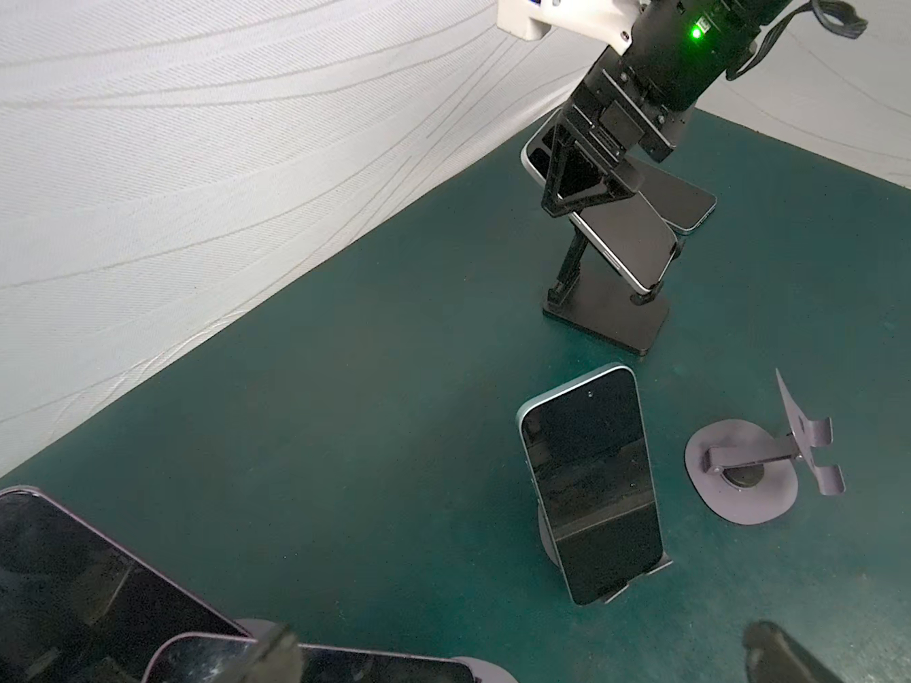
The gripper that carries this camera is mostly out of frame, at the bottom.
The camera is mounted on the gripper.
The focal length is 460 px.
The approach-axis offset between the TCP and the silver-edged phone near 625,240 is 12.7 in.
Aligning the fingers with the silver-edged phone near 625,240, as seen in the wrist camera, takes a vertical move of 0.9 in up.
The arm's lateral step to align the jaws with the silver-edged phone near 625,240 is 3.6 in right.
